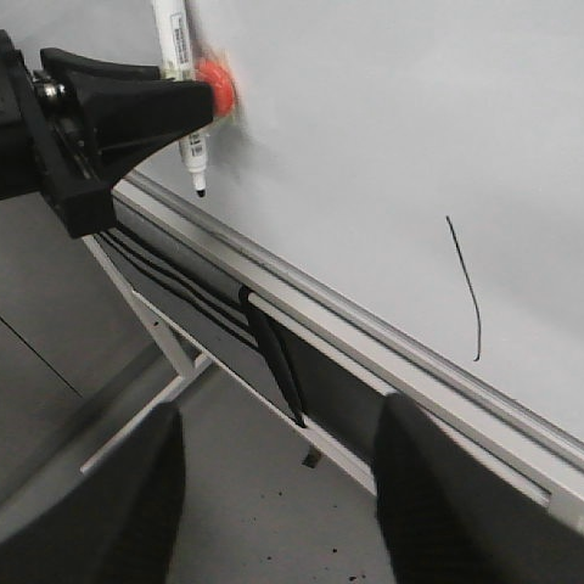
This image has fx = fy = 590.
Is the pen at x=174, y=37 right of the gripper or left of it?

It's left for the pen at x=174, y=37.

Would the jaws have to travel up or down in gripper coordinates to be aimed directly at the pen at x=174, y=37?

It's up.

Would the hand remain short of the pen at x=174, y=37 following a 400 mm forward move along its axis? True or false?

False

